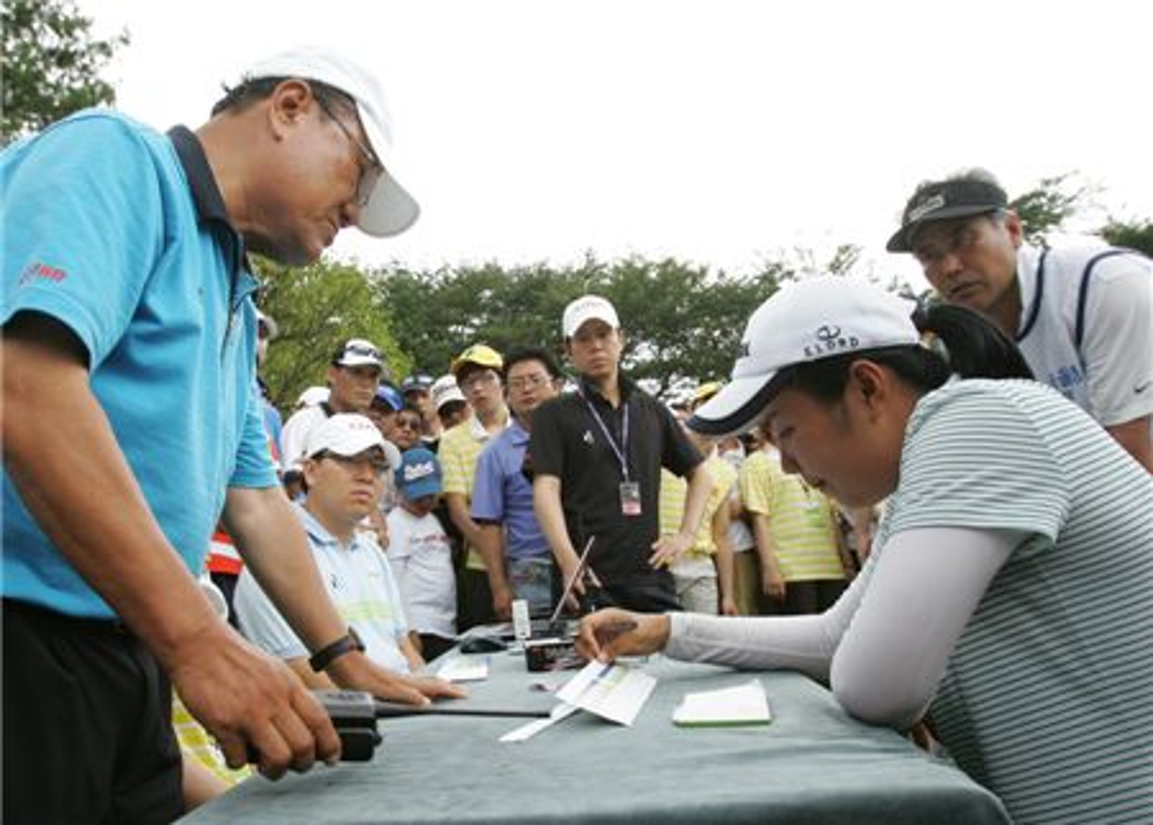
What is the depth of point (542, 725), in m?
1.41
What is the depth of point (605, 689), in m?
1.57
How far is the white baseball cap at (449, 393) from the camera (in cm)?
660.5
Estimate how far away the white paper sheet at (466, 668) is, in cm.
222.3
